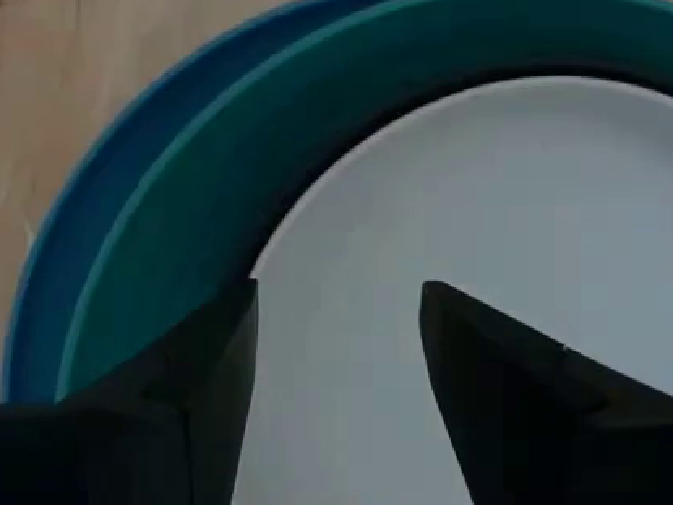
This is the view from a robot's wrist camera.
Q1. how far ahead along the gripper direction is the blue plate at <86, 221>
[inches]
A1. 1.9 in

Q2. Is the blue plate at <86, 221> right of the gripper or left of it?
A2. left

